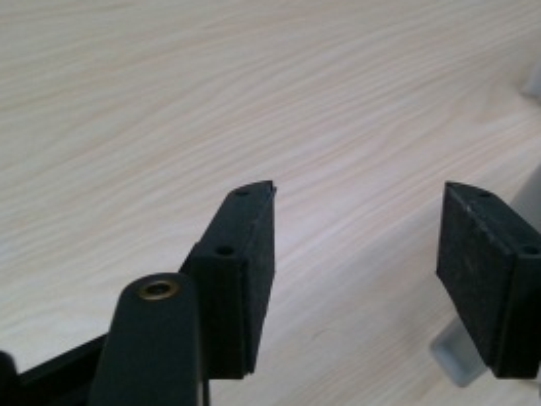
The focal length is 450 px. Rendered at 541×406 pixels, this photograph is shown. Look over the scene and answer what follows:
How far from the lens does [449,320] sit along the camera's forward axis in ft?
0.701

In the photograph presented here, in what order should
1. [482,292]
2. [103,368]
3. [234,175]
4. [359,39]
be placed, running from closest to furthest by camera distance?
[103,368] → [482,292] → [234,175] → [359,39]

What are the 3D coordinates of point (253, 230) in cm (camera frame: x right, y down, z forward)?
(-0.3, 0.6, 9.0)

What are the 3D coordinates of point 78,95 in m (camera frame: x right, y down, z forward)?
(-0.121, -0.069, 0.307)

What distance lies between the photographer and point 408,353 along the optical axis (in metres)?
0.204

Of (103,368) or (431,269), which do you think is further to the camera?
(431,269)

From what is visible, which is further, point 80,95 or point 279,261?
point 80,95

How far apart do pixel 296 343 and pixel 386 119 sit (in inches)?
6.77

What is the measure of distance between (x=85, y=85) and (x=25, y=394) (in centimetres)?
28.1

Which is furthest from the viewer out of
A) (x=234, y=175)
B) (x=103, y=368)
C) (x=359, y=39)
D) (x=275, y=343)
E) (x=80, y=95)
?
(x=359, y=39)

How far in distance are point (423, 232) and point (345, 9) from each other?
237 millimetres

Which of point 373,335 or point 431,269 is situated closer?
point 373,335

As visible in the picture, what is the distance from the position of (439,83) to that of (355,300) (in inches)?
7.91

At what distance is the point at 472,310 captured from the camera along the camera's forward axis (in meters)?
0.090

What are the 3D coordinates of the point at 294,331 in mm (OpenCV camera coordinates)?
(12, 61, 210)

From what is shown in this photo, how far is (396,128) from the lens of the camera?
29.9cm

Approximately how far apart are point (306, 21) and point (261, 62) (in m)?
0.070

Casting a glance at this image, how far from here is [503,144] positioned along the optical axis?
0.964 ft

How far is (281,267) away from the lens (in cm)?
23.1

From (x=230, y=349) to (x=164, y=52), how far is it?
0.297m

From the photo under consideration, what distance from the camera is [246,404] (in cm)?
19.0

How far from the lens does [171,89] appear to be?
0.315 m

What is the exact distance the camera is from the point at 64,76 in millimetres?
318
